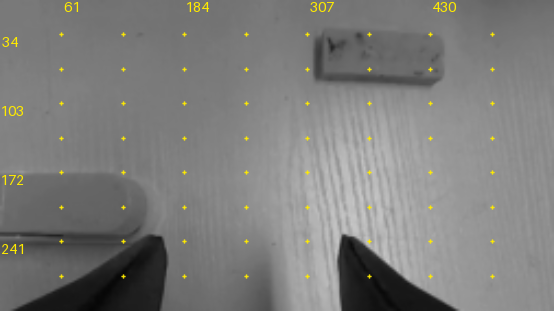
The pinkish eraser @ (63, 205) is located 0.076 metres from the end effector's fingertips.
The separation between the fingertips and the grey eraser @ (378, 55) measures 0.119 metres.
